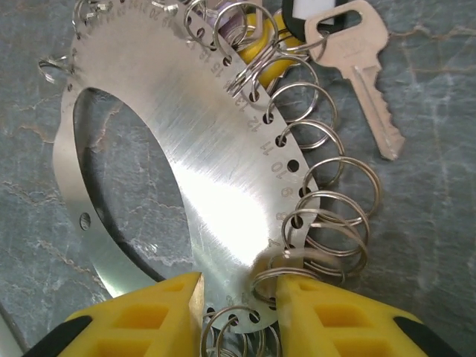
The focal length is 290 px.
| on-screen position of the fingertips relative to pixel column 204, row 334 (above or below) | Above |
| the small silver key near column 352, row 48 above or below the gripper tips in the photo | Above |
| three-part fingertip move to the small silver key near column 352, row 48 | Right by 35 millimeters, up by 69 millimeters and forward by 32 millimeters |
